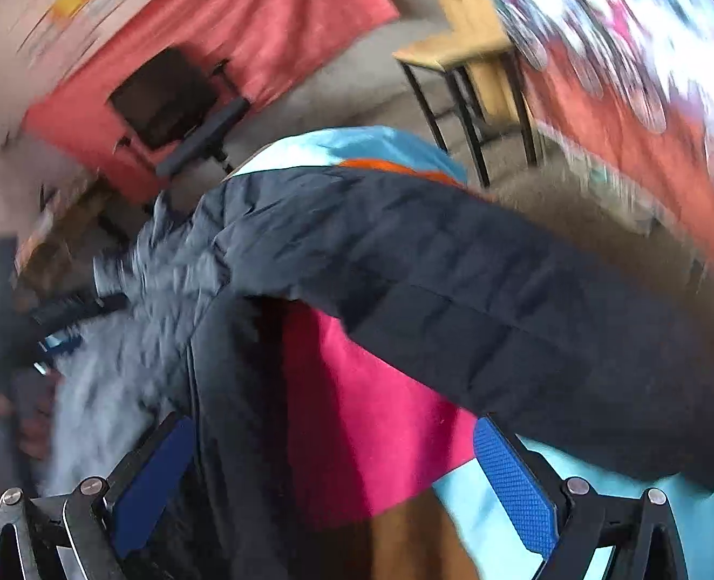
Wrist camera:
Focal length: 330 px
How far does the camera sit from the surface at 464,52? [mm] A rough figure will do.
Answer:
About 637 millimetres from the camera.
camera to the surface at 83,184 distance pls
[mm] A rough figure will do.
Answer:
The surface at 83,184 sits about 1268 millimetres away.
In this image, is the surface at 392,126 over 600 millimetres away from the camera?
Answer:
Yes
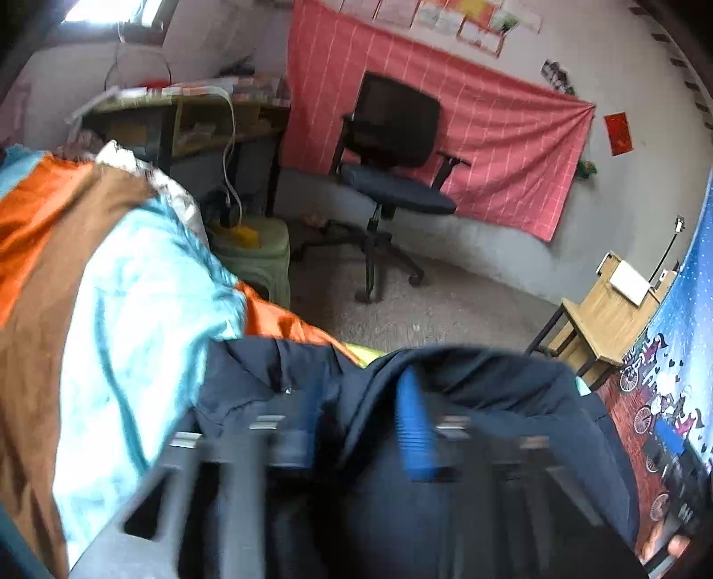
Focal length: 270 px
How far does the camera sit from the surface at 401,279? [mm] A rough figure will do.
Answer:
About 1450 millimetres from the camera.
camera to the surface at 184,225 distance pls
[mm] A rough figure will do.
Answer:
The surface at 184,225 sits about 366 millimetres away.
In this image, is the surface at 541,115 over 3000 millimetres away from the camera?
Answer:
No
